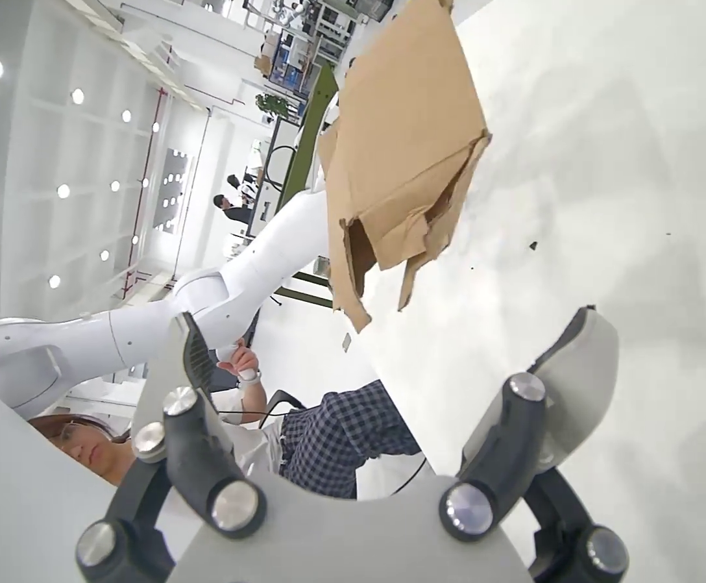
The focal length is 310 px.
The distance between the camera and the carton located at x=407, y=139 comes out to 0.148 meters.
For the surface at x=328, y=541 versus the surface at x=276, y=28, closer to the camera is the surface at x=328, y=541.
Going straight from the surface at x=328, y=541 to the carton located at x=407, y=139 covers 0.155 meters.
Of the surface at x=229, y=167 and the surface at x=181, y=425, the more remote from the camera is the surface at x=229, y=167.
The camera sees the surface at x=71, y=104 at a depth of 3.963 meters.
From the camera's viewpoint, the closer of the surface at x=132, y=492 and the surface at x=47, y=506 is the surface at x=132, y=492.
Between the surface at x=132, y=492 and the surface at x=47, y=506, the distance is 0.307 meters.
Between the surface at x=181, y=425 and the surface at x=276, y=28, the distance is 5.814 meters.
